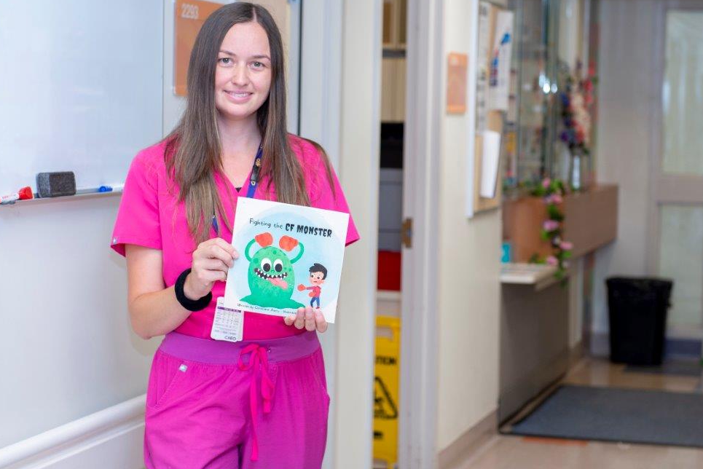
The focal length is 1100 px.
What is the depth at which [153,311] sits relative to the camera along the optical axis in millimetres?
2063

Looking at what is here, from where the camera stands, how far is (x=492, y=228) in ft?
17.6

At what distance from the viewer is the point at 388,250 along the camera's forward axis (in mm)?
4992

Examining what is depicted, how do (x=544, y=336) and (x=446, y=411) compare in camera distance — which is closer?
(x=446, y=411)

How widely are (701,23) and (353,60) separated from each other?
4.47 m

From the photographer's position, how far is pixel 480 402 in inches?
209

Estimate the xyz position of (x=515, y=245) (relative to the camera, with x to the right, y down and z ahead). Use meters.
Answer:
(0.87, 0.06, 5.84)

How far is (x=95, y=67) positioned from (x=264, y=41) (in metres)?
0.43

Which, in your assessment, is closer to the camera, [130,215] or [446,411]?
[130,215]

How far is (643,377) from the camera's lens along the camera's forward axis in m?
6.95

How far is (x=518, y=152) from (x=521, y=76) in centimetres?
42

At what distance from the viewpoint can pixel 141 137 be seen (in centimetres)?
255

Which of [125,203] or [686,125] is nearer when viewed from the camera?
[125,203]

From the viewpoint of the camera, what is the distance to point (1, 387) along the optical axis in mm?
2153

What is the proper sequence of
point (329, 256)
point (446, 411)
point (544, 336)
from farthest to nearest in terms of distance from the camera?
point (544, 336) → point (446, 411) → point (329, 256)

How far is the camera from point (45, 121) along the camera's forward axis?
2233 mm

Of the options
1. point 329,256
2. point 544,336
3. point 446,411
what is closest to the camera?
point 329,256

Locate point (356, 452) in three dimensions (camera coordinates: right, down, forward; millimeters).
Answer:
(18, 774, 3899)

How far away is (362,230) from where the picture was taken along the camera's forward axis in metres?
3.76

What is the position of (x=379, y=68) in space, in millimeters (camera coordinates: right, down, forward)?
(100, -586, 3866)

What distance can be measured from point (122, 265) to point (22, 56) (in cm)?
56

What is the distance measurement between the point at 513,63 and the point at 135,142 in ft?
11.4

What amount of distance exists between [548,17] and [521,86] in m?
0.79
